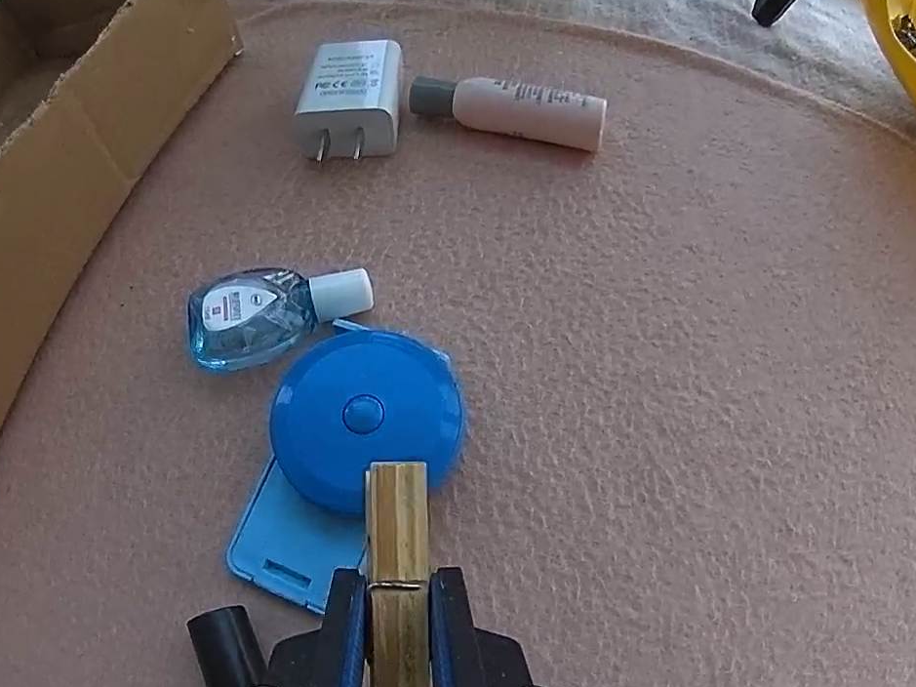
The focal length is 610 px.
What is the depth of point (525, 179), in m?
0.193
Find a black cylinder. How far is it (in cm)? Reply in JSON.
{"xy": [222, 636], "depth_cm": 14.1}
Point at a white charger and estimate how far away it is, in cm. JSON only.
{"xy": [346, 111], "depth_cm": 18.5}
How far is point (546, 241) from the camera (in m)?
0.183
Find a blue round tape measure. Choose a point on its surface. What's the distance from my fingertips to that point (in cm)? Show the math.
Where the fingertips would meet: pixel (400, 599), depth ~ 12.9 cm
Blue round tape measure: pixel (369, 398), depth ~ 15.2 cm
Ahead = object depth - fingertip depth = 15.2 - 12.9 = 2.3 cm
Right of the fingertips ~ -0.8 cm
Down from the fingertips ~ -4.5 cm
Straight-line distance = sqrt(ahead**2 + right**2 + down**2) = sqrt(2.3**2 + (-0.8)**2 + (-4.5)**2) = 5.1 cm
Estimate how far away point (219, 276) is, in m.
0.193
